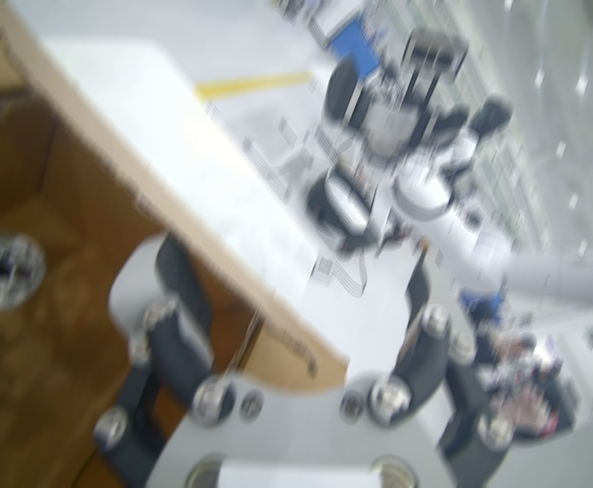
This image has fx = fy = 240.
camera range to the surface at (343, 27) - 4.93 m
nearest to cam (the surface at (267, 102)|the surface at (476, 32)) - the surface at (267, 102)
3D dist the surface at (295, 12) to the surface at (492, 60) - 4.59 m
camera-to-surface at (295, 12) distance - 4.19 m
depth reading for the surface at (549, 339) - 4.54 m
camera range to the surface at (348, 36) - 5.00 m
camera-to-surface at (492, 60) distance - 4.86 m
